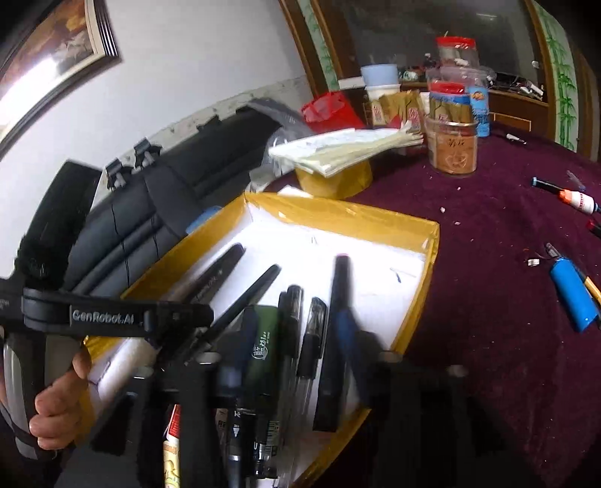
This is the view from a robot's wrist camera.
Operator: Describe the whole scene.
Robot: A hand holds a black gripper device beside an open white box with yellow edges that contains pens and markers. The box sits by a dark maroon tablecloth with jars, papers and a few scattered items on it. Behind are a black padded sofa, a pale wall with a framed picture, and a wooden-framed cabinet or mirror.
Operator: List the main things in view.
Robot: Box, pens, markers, tablecloth, jars, black sofa, framed picture, gripper, hand
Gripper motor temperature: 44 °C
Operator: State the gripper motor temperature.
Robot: 44 °C
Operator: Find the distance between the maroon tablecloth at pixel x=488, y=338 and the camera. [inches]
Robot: 4.5 inches
